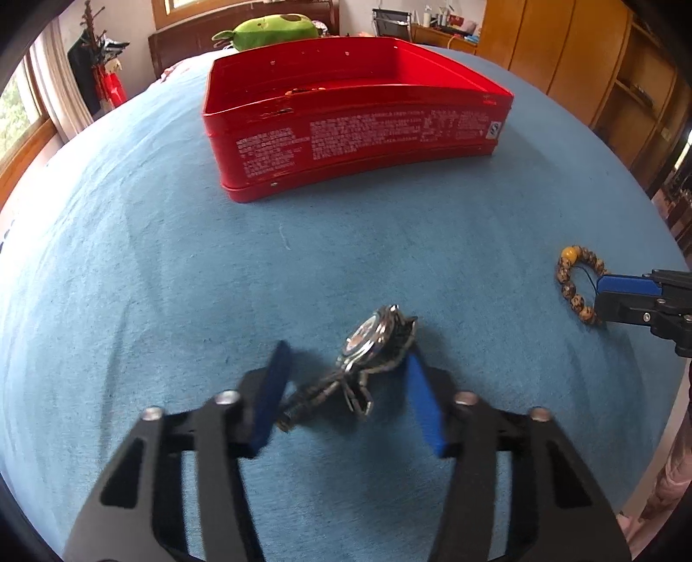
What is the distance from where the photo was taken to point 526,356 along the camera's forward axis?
123 millimetres

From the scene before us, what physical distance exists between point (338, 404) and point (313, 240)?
0.092m

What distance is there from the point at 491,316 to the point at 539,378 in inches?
1.94

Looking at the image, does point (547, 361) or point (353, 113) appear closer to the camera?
point (547, 361)

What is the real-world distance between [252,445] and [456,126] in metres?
0.247

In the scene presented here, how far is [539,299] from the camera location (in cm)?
14.1

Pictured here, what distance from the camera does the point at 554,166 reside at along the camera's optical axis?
0.228 metres

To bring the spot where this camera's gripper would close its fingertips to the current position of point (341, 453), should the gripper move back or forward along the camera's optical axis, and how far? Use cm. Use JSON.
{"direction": "back", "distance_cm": 3.0}

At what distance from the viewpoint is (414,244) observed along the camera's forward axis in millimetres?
155

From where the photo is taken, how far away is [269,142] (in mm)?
146

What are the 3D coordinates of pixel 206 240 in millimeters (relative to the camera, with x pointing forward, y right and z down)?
(151, -91, -28)

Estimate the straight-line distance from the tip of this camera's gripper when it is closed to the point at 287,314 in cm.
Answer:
3.6

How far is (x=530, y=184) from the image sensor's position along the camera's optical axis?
0.653ft

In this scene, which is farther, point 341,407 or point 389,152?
point 389,152

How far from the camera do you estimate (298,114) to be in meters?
0.138

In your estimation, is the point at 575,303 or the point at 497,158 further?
the point at 497,158

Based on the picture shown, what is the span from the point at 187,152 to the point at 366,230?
19.9 cm

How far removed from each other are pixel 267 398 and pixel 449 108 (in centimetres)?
22.5

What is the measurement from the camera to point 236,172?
0.507 feet

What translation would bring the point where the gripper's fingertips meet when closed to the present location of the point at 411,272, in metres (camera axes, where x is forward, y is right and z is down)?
(0.015, 0.035, -0.042)

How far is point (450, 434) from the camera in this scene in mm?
64

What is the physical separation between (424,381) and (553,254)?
0.160 metres

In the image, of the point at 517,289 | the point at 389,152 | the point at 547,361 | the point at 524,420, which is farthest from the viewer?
the point at 389,152

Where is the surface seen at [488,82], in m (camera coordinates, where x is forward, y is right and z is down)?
(0.172, 0.133, -0.193)

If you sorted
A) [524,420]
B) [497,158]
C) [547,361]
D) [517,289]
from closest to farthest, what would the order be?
[524,420] → [547,361] → [517,289] → [497,158]

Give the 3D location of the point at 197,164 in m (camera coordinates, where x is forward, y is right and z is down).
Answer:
(0.191, -0.134, -0.106)

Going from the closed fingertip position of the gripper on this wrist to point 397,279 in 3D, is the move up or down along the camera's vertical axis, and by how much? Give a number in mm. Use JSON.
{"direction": "up", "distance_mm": 37}
